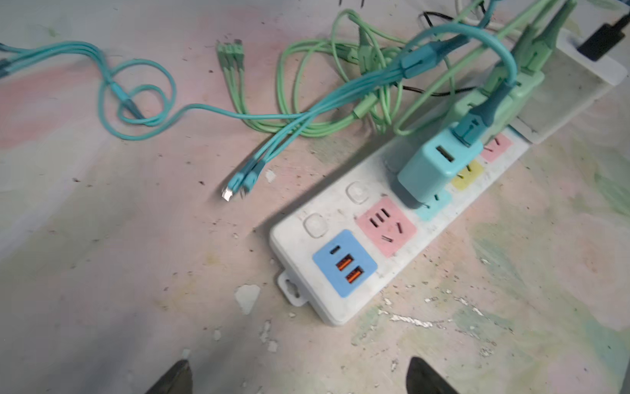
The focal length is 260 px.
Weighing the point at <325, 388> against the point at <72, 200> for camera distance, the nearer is the point at <325, 388>.
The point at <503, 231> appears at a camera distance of twenty-four centimetres.
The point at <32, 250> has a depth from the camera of eighteen centimetres.
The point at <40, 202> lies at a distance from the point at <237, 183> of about sixteen centimetres.
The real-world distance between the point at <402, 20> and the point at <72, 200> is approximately forty centimetres.
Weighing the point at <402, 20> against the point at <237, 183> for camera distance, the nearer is the point at <237, 183>.
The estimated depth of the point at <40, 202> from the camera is twenty centimetres.
